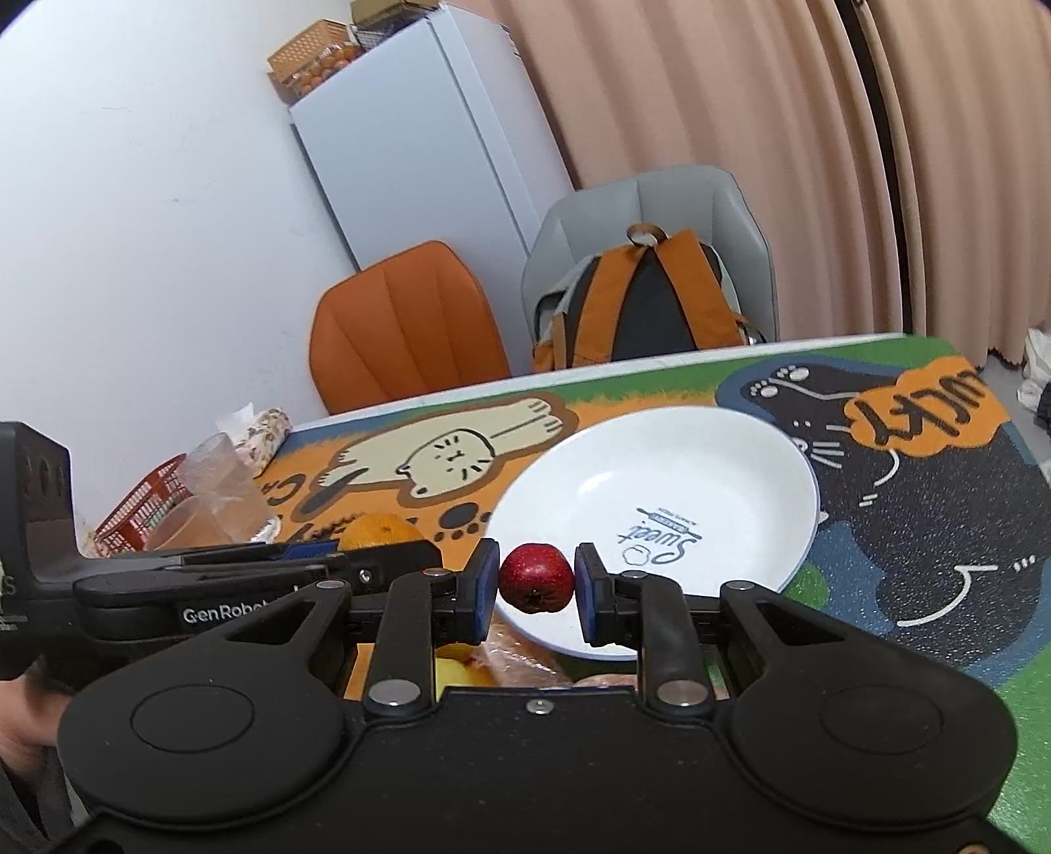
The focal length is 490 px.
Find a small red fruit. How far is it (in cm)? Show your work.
Position in the image: (536, 579)
Opposite edges: (536, 543), (536, 613)
Size in the image = 613 − 543 = 70 px
Actual size ≈ 1.8 cm
Distance from the camera = focal length × actual size / size in the image = 490 × 1.8 / 70 = 12.6 cm
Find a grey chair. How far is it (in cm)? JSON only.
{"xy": [657, 217], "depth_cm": 79.9}
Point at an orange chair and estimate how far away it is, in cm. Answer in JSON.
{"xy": [408, 336], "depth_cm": 117.0}
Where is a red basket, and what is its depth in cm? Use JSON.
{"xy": [148, 506], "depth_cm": 60.7}
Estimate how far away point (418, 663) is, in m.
0.064
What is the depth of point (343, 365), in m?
1.139
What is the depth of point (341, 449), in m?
0.630
